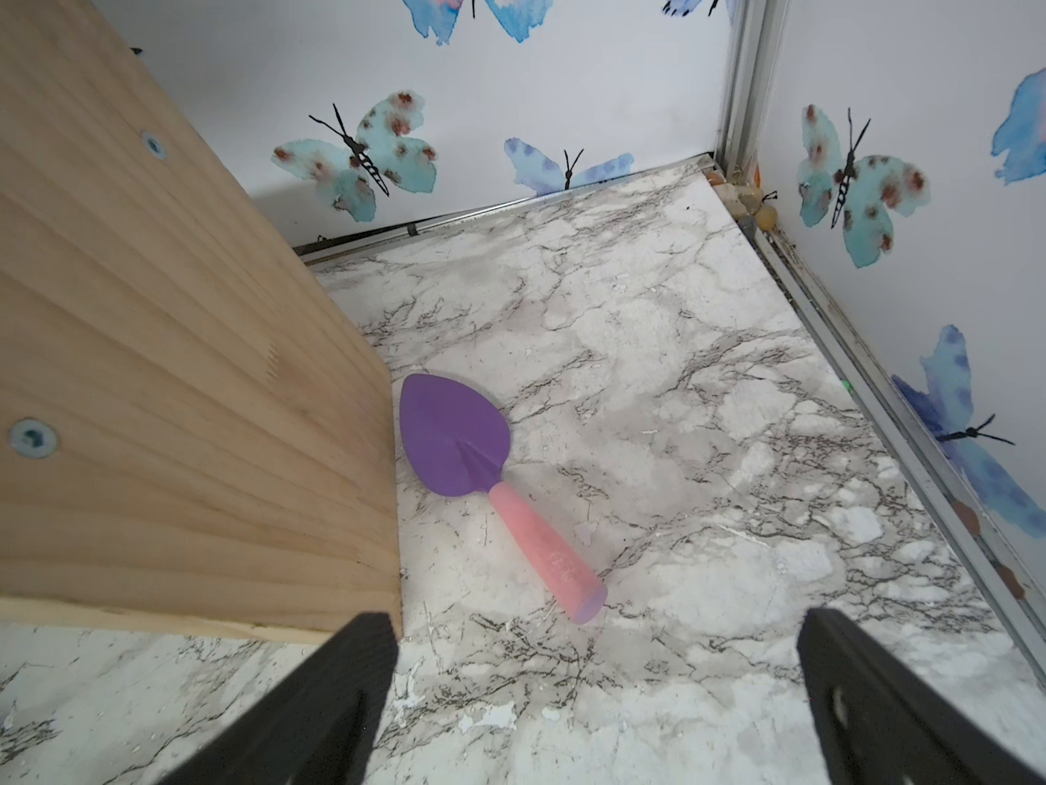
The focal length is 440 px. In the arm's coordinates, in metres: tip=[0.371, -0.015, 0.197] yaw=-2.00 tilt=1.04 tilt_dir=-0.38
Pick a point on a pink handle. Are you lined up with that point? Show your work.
Pink handle: at (548, 554)
Going straight down, the gripper lands at: (611, 677)
Gap right in the image ~ -0.035 m
Gap up in the image ~ 0.057 m
Image right, in the arm's axes = (cos(yaw), sin(yaw)) = (cos(-2.00), sin(-2.00)) = (-0.416, -0.909)
Image up, in the arm's axes = (-sin(yaw), cos(yaw)) = (0.909, -0.416)
Move = gap right * image right + gap up * image up = -0.035 * (-0.416, -0.909) + 0.057 * (0.909, -0.416) = (0.066, 0.008) m
Goal = tip + move = (0.371, -0.015) + (0.066, 0.008) = (0.437, -0.007) m
Distance to move = sqrt(0.066**2 + 0.008**2) = 0.066 m
Lined up (within 0.02 m)? 0.066 >= 0.02, so no
